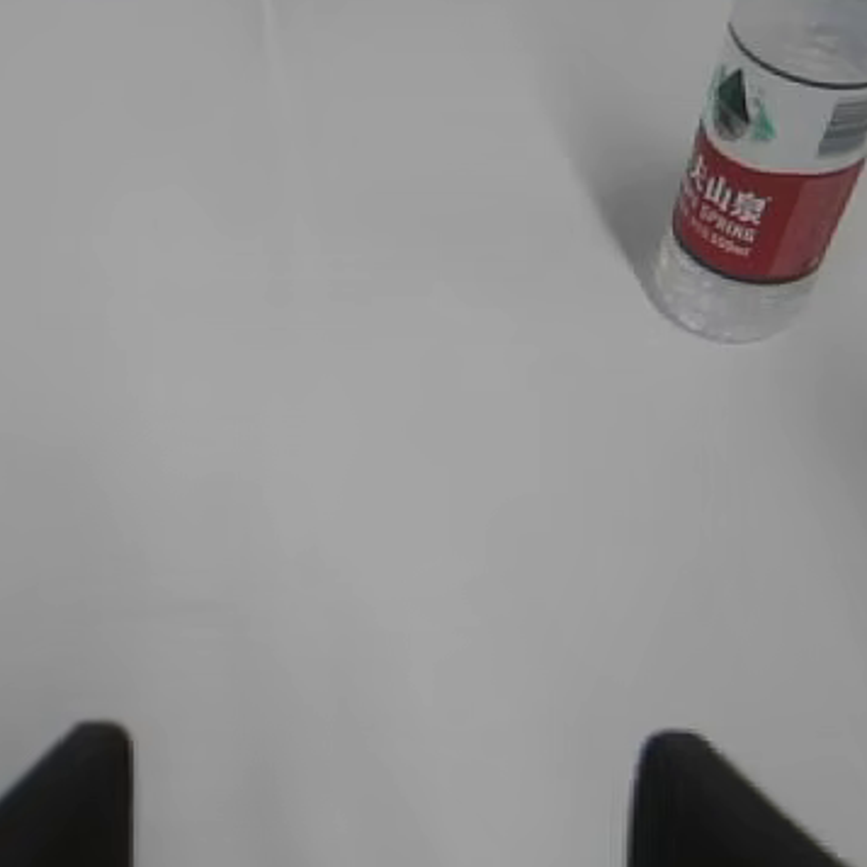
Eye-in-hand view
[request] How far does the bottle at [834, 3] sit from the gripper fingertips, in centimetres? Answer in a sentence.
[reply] Measured from the fingertips, the bottle at [834, 3] is 34.3 cm away.
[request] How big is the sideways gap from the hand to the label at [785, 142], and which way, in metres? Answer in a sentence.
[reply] The horizontal offset in the image from the tool tip to the label at [785, 142] is 0.135 m right.
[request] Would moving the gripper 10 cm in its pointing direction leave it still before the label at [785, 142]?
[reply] yep
